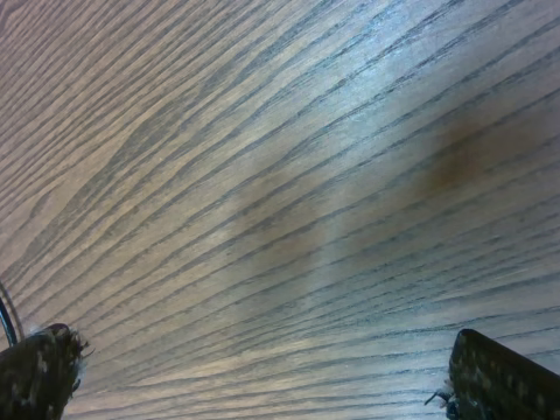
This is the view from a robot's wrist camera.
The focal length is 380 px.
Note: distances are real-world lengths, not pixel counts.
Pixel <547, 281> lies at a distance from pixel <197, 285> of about 145 mm.
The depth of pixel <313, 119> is 147 mm.
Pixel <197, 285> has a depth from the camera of 186 mm.
